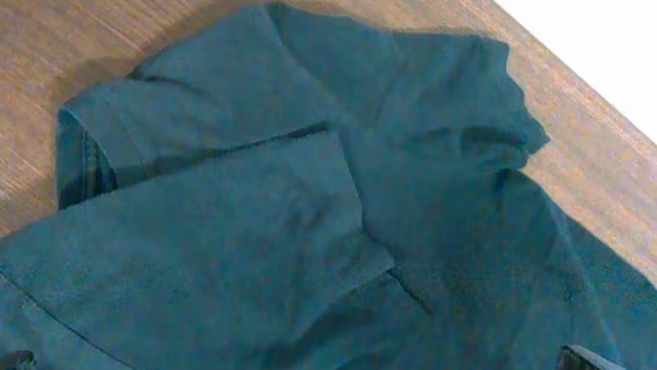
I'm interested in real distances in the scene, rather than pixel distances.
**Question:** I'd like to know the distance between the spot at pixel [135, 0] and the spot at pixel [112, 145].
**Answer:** 108 mm

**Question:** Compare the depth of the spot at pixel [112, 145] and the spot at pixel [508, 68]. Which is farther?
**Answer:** The spot at pixel [508, 68]

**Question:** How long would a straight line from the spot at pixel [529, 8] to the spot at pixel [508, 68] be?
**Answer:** 60 mm

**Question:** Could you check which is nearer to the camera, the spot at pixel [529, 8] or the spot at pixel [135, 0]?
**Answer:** The spot at pixel [135, 0]

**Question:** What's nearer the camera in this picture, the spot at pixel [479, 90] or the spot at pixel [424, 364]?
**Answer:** The spot at pixel [424, 364]

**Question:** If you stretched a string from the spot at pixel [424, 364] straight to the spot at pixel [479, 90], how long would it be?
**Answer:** 224 mm

